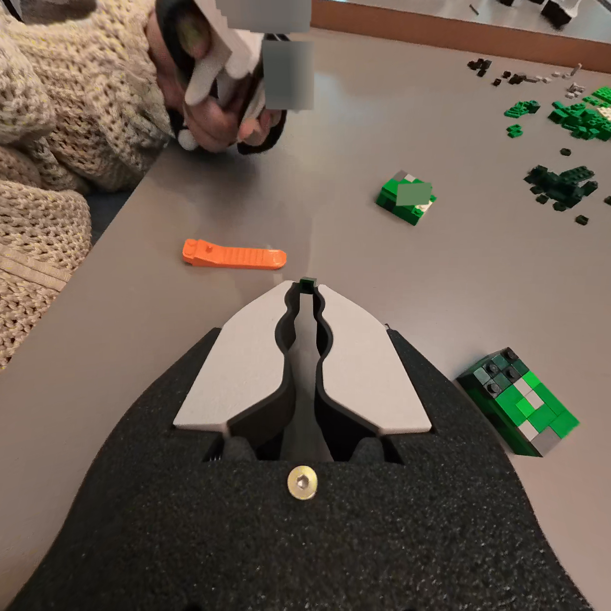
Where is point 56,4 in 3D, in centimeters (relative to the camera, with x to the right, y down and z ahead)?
(-111.2, -134.5, 114.6)

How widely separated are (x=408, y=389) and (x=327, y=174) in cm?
22.6

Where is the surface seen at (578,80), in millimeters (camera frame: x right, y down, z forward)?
(396, -327, 372)

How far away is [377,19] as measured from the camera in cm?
38.2

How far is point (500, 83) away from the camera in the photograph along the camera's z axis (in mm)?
346

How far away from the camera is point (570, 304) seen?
0.192m

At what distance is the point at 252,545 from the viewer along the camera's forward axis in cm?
4.2

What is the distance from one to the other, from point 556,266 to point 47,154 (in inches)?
17.84

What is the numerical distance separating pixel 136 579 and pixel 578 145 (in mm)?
477

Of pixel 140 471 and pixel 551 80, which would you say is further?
pixel 551 80

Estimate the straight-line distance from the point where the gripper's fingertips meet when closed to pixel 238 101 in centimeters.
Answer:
15.4

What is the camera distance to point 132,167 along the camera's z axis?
26.9 cm

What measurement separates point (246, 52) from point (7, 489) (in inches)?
9.03

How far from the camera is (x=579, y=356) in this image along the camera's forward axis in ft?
0.568

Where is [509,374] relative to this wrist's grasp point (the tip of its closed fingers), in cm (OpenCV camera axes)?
(11.6, 4.9, 0.3)

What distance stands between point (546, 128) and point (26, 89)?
0.511m

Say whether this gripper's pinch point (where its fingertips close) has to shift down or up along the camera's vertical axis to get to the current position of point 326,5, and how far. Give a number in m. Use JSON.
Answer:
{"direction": "up", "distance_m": 0.434}

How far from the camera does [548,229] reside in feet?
0.745

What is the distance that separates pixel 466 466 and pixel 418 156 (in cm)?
29.4

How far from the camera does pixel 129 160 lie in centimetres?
25.9

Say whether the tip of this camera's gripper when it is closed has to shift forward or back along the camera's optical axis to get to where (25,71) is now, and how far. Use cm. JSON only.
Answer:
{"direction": "forward", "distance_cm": 4.4}

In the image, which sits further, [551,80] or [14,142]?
[551,80]

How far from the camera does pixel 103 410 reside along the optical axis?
0.460 feet

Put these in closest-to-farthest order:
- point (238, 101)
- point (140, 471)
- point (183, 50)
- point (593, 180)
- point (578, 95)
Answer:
point (140, 471) < point (183, 50) < point (238, 101) < point (593, 180) < point (578, 95)

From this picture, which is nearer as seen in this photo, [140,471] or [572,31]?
[140,471]

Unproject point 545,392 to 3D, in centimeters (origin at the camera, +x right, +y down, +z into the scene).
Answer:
(13.4, 4.9, 14.3)

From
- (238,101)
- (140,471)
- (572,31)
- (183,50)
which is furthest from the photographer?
(572,31)
